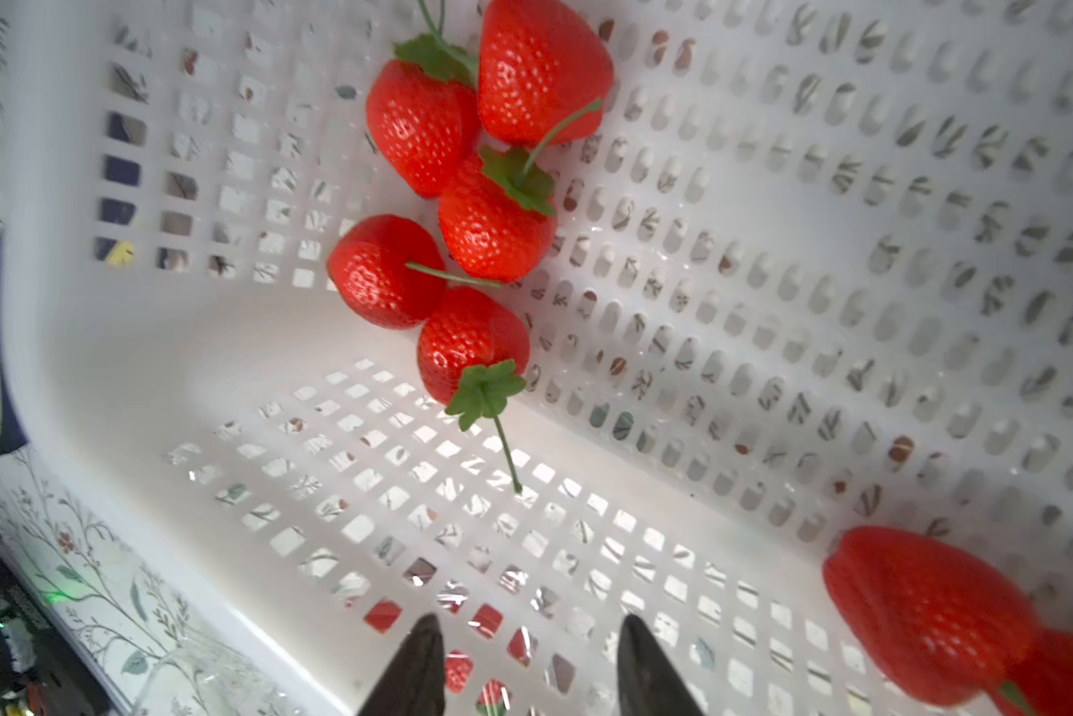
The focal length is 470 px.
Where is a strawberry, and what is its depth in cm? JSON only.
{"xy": [943, 622], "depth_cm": 12.0}
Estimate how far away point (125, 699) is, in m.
0.33
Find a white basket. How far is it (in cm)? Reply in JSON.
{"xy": [876, 299], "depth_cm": 14.2}
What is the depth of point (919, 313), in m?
0.14
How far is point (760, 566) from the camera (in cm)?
16.5
